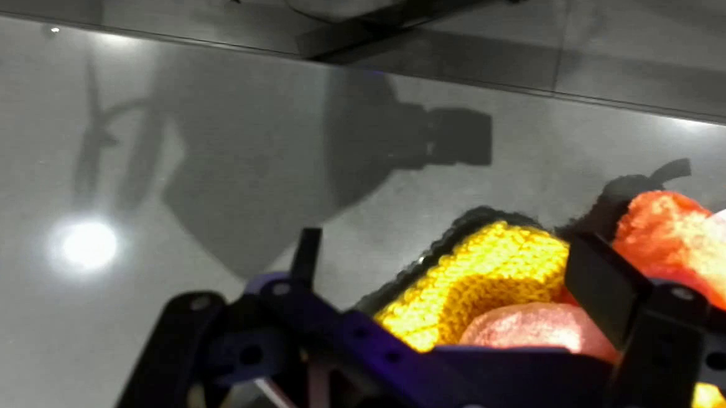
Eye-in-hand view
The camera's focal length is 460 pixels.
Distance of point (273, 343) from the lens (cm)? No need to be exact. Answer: 11
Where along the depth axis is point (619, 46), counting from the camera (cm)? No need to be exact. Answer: 106
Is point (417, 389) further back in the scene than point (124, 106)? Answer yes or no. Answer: No.
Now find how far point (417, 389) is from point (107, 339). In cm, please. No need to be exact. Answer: 30
